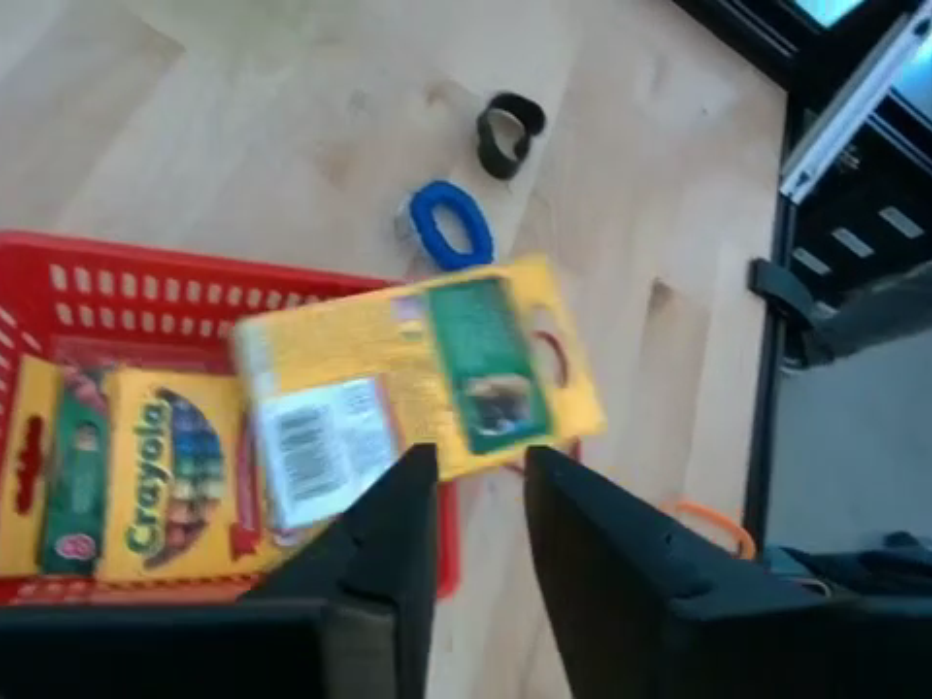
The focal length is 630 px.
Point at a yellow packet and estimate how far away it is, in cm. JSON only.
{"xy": [26, 455], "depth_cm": 20.2}
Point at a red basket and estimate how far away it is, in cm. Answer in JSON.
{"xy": [152, 301], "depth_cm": 21.7}
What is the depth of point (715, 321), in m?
0.392
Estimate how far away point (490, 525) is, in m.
0.287
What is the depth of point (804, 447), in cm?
164.1
